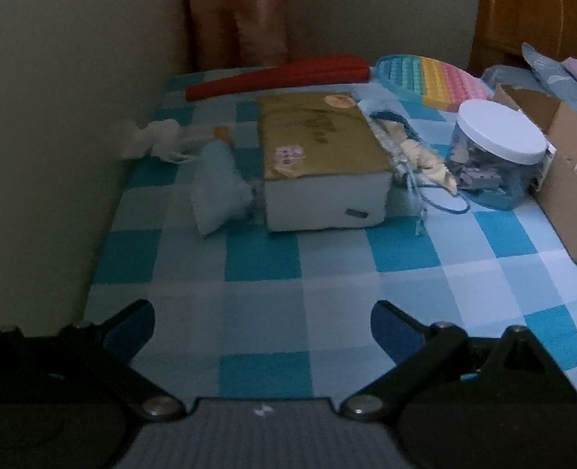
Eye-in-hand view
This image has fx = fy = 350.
Input: Camera-wise, point <357, 75> or point <486, 318>, which is closer?
a: point <357, 75> b: point <486, 318>
Output: b
Input: Quick one: depth of point <364, 188>?
a: 24.2 cm b: 38.2 cm
Output: a
Input: depth from camera for point <454, 179>
a: 6.7 cm b: 30.7 cm c: 14.4 cm d: 3.2 cm
Output: b
Input: Tell me if point <518, 204> is nearer to the camera than 10 cm.
a: No b: Yes
Output: a
